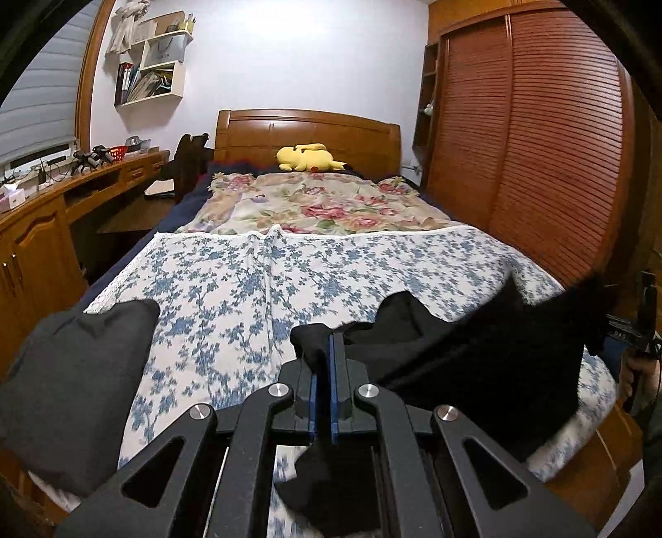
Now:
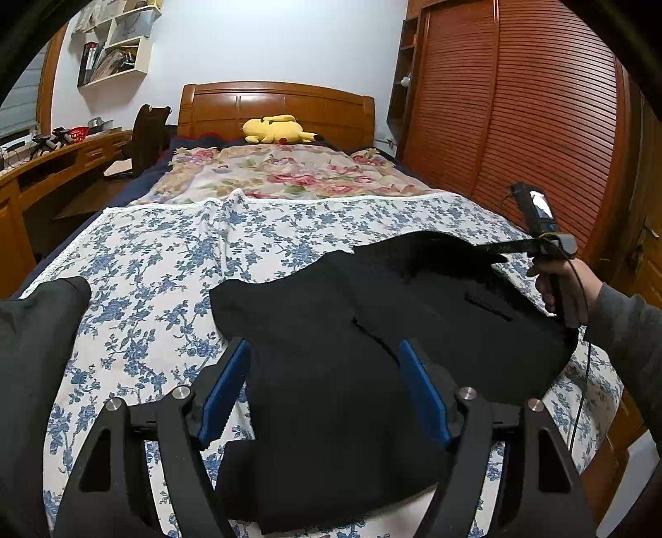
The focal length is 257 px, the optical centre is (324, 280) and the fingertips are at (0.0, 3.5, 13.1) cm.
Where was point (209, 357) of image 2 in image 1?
[262, 364]
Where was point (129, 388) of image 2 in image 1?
[201, 384]
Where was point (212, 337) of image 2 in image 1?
[264, 350]
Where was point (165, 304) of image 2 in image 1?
[225, 324]
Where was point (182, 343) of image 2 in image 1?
[241, 353]
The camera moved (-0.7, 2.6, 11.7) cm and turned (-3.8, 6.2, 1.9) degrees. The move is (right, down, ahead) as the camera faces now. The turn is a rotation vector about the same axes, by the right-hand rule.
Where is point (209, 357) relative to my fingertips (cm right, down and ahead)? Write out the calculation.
Same point in image 1: (262, 364)
Lens distortion: too large to triangulate
Depth ≈ 24.1 cm
Right of the camera ≈ -12.1 cm
Down from the camera ≈ 8.2 cm
From the fingertips = (right, down, depth) - fingertips = (-12.1, 8.2, 24.1) - (0.0, 3.5, 13.1) = (-12.1, 4.7, 11.0) cm
Between the fingers? no
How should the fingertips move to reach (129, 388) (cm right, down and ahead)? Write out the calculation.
Same point in image 1: (201, 384)
Lens distortion: too large to triangulate
Depth ≈ 18.3 cm
Right of the camera ≈ -19.6 cm
Down from the camera ≈ 10.9 cm
From the fingertips = (right, down, depth) - fingertips = (-19.6, 10.9, 18.3) - (0.0, 3.5, 13.1) = (-19.6, 7.4, 5.2) cm
Between the fingers? no
